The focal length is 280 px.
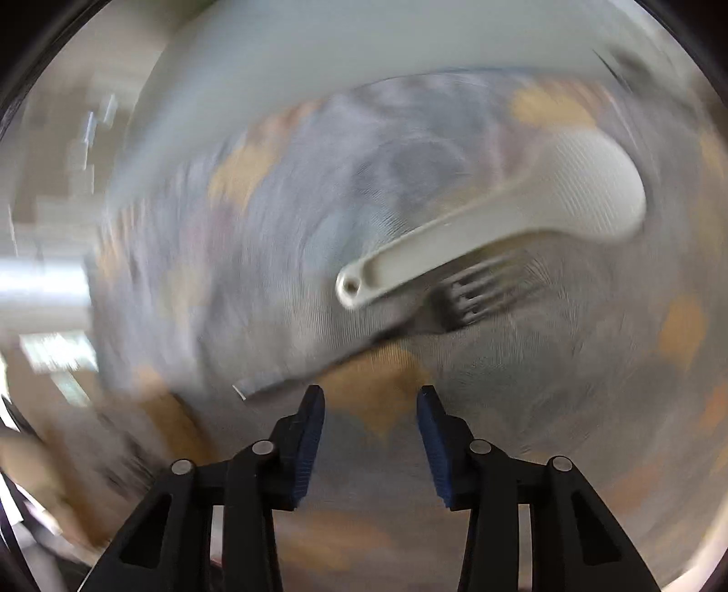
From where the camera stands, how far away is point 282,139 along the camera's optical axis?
147 millimetres

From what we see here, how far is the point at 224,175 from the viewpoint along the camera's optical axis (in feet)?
0.52

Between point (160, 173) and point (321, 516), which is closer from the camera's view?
point (321, 516)

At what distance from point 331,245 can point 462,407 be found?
0.10 m

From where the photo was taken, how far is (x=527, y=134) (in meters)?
0.11

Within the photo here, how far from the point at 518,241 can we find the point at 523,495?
11.0cm

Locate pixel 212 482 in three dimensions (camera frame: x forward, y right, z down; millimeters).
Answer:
(61, -44, 46)

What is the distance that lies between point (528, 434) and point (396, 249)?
11.6cm

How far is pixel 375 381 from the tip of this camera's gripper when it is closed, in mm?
11

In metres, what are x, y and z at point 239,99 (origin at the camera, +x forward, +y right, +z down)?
(0.163, -0.107, -0.187)

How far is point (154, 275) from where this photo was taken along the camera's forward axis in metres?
0.18

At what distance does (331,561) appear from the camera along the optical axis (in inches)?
5.88

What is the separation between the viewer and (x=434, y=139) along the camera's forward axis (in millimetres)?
125

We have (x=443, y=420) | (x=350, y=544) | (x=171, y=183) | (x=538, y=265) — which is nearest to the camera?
(x=443, y=420)

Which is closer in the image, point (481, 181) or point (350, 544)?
point (481, 181)

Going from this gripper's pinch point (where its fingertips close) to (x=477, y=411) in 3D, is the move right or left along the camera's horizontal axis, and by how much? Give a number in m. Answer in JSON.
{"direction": "right", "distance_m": 0.053}

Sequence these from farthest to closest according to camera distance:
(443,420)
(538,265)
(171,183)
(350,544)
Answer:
1. (171,183)
2. (350,544)
3. (538,265)
4. (443,420)

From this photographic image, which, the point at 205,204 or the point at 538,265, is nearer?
the point at 538,265

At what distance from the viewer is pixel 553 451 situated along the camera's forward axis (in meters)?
0.12

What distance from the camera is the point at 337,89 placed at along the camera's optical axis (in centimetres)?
14.1

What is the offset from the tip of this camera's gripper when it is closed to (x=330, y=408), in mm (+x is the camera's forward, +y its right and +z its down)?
(14, -20, 9)

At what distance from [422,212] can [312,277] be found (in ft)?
0.21

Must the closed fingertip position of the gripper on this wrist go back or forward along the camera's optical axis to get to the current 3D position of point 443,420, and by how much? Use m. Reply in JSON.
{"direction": "back", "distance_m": 0.038}

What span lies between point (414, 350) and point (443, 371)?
17mm

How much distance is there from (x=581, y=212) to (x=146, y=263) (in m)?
0.31

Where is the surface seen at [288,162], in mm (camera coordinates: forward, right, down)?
(146, -47, -96)

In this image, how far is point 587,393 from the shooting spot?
0.11 m
